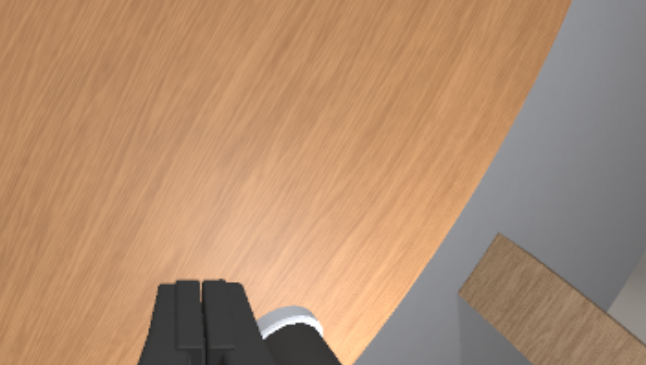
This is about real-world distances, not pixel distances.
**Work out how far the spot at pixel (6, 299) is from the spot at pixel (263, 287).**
240 millimetres

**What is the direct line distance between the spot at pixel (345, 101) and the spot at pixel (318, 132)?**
37 millimetres

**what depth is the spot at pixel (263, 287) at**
490 millimetres

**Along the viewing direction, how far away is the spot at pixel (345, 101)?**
445 millimetres

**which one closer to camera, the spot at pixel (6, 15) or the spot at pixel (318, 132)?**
the spot at pixel (6, 15)

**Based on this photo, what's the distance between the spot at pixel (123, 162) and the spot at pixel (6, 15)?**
141 millimetres

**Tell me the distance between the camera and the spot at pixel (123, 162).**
365 millimetres

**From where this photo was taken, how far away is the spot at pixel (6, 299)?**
359 millimetres

